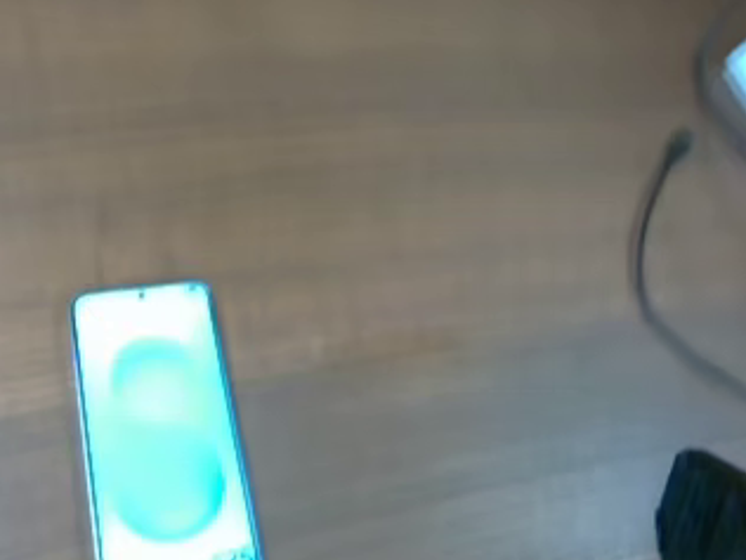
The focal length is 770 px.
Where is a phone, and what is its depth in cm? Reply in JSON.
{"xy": [164, 464], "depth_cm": 35.0}
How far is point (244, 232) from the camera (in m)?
0.42
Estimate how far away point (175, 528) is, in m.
0.34
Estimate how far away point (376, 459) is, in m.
0.39
